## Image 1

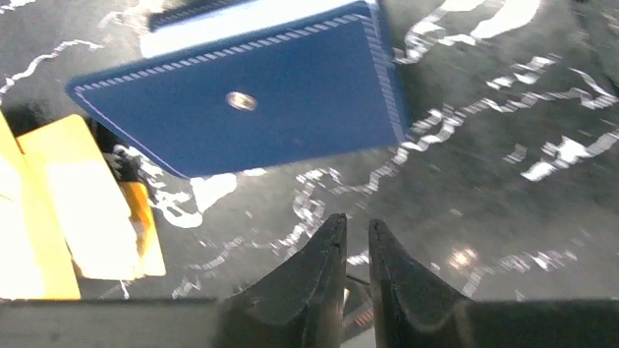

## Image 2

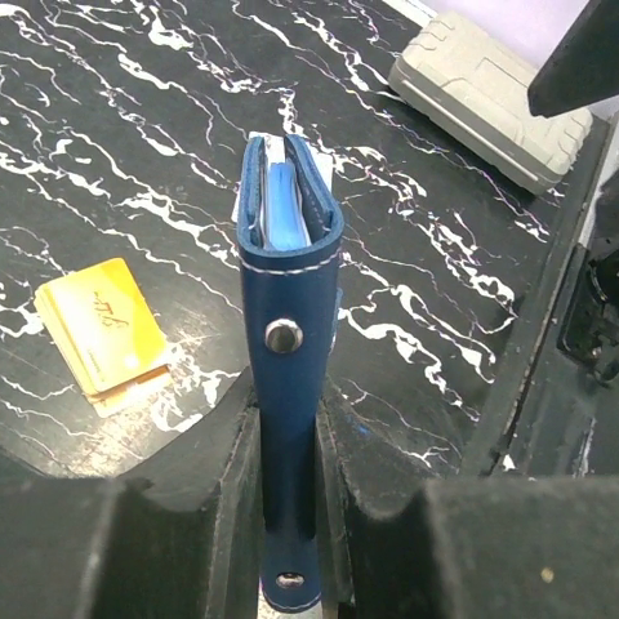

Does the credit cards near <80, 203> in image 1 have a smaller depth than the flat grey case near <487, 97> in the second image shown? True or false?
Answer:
True.
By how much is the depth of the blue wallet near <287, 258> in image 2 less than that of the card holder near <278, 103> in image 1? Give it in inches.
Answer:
2.4 inches.
